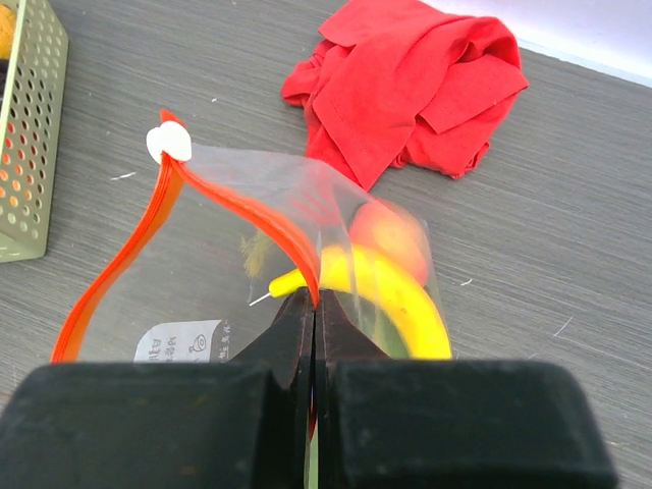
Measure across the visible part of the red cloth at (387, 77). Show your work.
Physical span ~ 19.6 cm
Opposite edges: (324, 38), (487, 140)
Apparent span = sqrt((487 - 324)**2 + (140 - 38)**2) = 192 px
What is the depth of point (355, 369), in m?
0.035
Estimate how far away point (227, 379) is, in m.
0.034
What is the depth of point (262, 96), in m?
0.430
